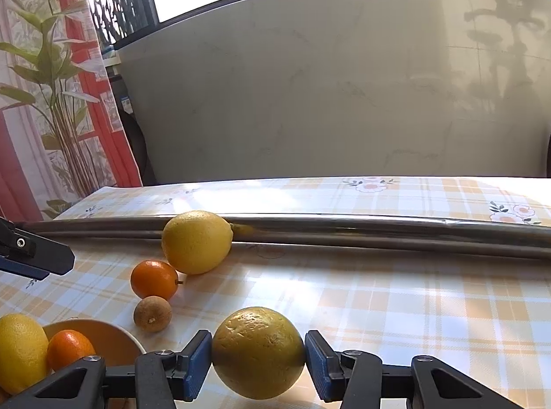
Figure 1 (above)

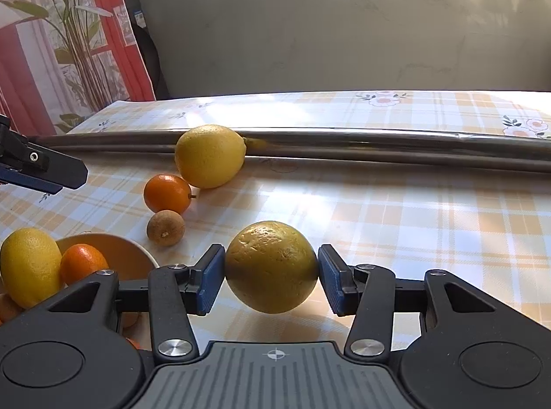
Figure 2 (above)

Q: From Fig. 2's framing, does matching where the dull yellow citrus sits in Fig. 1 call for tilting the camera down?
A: no
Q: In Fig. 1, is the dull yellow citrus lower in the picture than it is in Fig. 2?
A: yes
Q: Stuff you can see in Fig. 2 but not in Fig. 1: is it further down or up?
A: down
